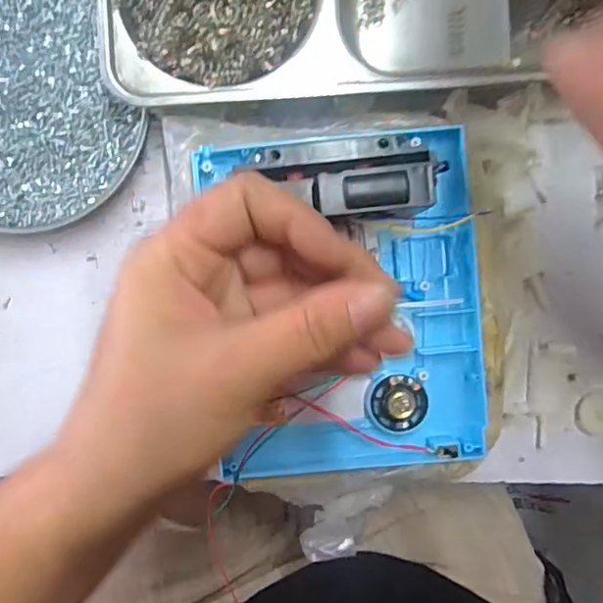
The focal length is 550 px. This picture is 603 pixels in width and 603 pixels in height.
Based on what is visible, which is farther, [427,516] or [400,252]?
[427,516]

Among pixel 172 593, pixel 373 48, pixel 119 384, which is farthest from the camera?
pixel 172 593

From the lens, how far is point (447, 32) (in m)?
0.314

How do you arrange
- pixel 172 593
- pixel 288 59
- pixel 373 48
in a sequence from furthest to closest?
pixel 172 593, pixel 373 48, pixel 288 59

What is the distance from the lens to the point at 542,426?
0.328m

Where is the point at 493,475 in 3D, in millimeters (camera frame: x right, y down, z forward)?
(108, 100, 330)

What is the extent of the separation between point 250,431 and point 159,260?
13.3 centimetres

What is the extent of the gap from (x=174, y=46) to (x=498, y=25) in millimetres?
177

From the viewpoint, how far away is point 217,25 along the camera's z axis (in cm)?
26.5

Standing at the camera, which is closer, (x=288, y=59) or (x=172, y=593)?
(x=288, y=59)

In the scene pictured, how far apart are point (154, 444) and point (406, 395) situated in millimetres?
152

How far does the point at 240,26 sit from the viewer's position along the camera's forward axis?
26.8 centimetres

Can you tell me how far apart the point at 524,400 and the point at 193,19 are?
10.55 inches

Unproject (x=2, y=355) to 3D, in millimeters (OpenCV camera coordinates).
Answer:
(-173, 31, 303)

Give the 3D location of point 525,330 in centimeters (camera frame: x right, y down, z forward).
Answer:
(12.1, 1.7, 32.1)

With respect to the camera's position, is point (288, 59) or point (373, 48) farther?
point (373, 48)

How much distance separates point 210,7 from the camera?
0.263 meters

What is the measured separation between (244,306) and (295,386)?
89 millimetres

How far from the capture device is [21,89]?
11.35 inches

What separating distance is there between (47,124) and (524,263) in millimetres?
273

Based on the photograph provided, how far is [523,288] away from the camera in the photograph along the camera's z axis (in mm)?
319

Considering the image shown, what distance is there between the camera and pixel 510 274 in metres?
0.314

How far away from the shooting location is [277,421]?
283mm
